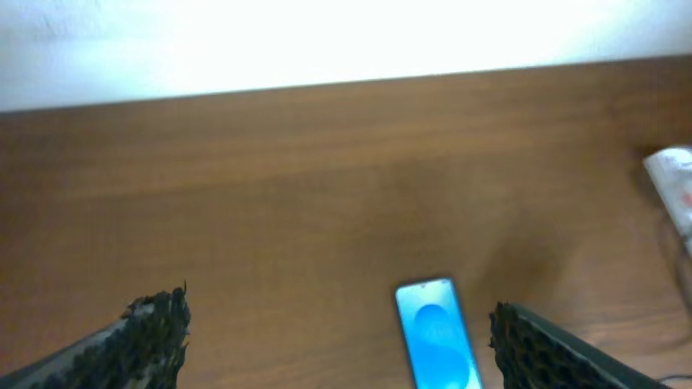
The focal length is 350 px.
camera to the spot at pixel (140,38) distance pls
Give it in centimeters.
41.4 centimeters
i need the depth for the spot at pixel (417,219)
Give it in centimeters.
48.1 centimeters
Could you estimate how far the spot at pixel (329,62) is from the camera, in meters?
0.502 meters
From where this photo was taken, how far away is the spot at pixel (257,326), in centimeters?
41.6 centimeters
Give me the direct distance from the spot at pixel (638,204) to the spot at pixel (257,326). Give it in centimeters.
56.4 centimeters
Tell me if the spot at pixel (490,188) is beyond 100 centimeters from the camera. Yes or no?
no
